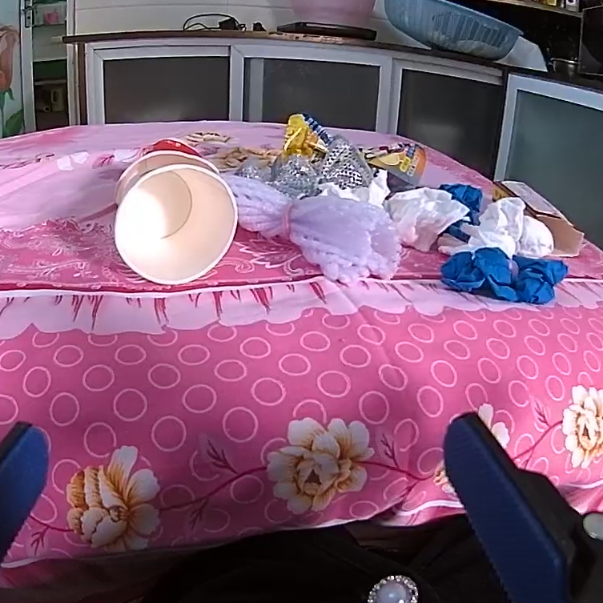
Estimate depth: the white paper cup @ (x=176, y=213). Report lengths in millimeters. 295 millimetres.
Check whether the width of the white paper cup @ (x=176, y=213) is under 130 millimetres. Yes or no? Yes.
